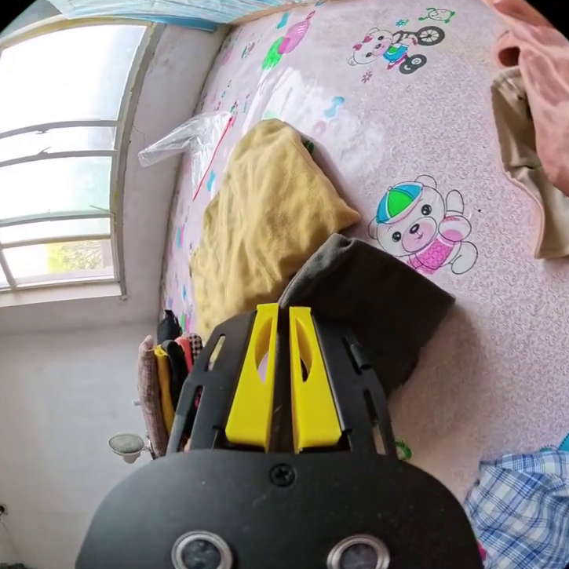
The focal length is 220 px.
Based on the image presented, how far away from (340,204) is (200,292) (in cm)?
61.3

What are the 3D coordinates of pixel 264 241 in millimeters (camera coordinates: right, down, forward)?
(-38, -84, 424)

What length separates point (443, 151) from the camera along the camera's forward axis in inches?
9.40

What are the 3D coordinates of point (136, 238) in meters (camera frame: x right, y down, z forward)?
(-1.498, -0.501, 1.940)

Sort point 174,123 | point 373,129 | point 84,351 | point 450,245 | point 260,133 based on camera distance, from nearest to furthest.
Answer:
point 450,245 < point 373,129 < point 260,133 < point 174,123 < point 84,351

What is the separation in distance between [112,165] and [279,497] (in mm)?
2378

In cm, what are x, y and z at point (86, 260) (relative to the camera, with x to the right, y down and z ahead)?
(-237.7, -35.2, 201.6)

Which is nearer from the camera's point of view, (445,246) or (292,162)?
(445,246)

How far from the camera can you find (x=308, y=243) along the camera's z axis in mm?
379

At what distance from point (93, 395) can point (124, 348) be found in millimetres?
824

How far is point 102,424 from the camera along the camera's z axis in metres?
1.80

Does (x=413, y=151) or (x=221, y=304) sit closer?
(x=413, y=151)

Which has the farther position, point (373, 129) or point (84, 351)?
point (84, 351)

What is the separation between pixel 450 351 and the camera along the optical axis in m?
0.24

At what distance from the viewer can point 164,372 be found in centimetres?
89.4

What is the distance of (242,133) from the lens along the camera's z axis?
28.00 inches

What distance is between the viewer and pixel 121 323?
268.9 cm

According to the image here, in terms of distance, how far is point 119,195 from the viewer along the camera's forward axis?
155.8 cm

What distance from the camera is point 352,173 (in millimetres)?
368

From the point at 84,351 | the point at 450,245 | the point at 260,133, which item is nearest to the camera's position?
the point at 450,245

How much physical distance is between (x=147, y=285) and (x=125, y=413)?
1.70 meters

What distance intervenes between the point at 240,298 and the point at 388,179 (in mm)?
380

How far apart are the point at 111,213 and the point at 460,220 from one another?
8.382ft
